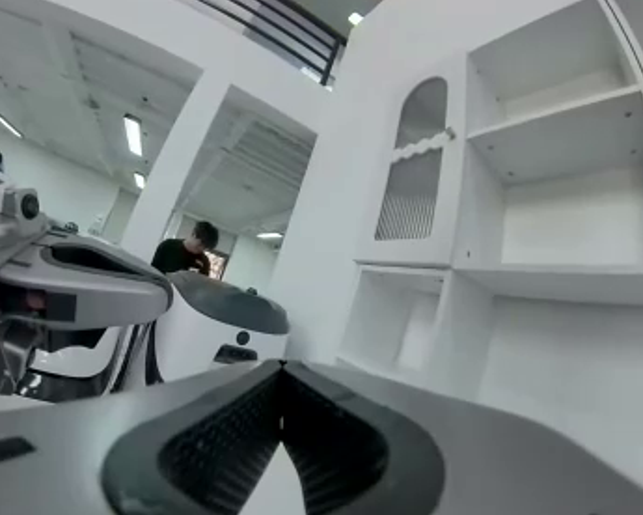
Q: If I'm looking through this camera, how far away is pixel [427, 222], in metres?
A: 0.632 metres, roughly.
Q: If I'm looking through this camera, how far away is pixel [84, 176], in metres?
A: 4.400 metres, roughly.
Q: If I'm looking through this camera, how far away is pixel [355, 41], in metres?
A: 2.048 metres, roughly.
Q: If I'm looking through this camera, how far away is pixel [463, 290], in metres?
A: 0.588 metres, roughly.
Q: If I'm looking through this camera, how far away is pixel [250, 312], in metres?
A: 1.041 metres, roughly.
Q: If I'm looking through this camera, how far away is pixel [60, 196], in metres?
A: 4.128 metres, roughly.
